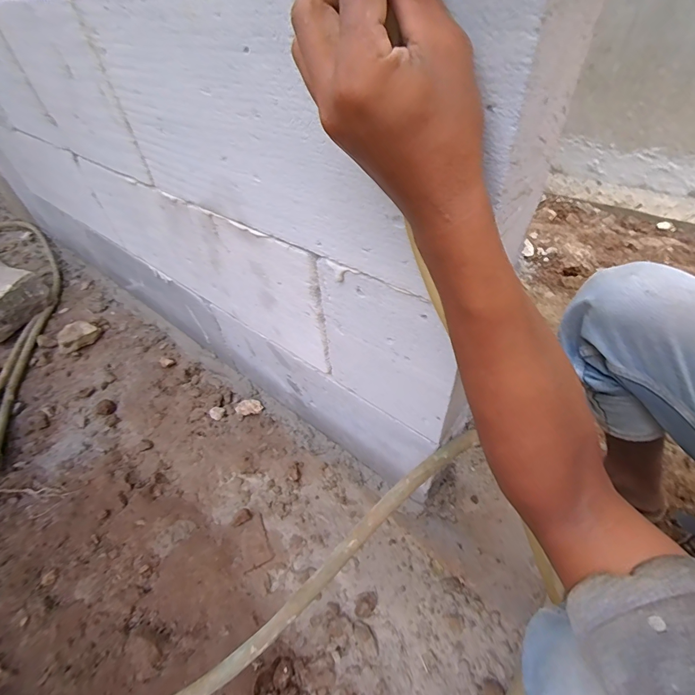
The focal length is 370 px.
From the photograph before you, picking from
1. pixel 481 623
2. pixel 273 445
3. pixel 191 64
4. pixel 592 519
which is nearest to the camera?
pixel 592 519

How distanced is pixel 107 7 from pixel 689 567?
2.028 ft

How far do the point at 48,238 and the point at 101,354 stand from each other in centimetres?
75.6

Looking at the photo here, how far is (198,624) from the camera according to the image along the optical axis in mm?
497

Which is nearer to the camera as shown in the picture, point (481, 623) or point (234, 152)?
point (234, 152)

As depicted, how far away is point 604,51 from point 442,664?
1641 millimetres

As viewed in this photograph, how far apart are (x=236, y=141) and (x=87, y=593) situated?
62.9cm

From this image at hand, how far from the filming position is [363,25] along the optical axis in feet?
0.501

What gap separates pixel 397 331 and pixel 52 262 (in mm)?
1356

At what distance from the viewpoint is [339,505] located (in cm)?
61.5

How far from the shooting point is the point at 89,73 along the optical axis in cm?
44.2

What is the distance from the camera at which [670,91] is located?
1097 mm

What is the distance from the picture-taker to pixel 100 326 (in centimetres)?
100.0

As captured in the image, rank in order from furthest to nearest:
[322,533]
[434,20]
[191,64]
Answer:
[322,533]
[191,64]
[434,20]

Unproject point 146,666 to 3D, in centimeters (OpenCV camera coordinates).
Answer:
(-25.2, 39.9, 45.8)

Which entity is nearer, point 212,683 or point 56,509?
point 212,683

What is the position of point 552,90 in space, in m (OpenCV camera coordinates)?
(0.118, -0.147, 0.210)

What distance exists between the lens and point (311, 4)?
16.8 centimetres

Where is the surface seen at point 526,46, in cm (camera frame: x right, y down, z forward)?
(8.2, -13.8, 16.7)

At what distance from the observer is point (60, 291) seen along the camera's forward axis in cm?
112.3

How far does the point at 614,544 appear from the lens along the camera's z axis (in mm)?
214

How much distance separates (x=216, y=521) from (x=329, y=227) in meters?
0.526

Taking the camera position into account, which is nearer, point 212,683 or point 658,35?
point 212,683
